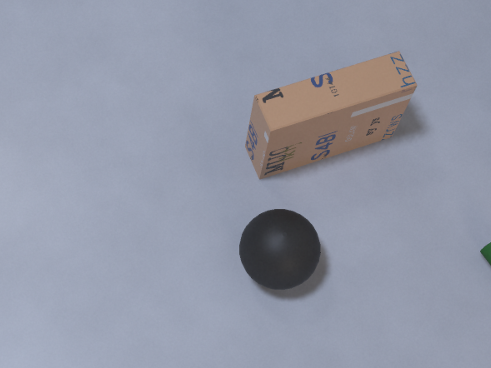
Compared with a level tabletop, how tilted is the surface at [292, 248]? 22°
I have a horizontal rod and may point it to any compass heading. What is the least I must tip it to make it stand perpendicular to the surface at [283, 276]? 29°
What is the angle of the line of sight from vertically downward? 25°
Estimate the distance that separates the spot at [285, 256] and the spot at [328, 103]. 83mm
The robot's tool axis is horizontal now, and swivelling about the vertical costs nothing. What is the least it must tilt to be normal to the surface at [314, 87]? 90°
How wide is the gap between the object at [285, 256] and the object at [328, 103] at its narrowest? 29mm
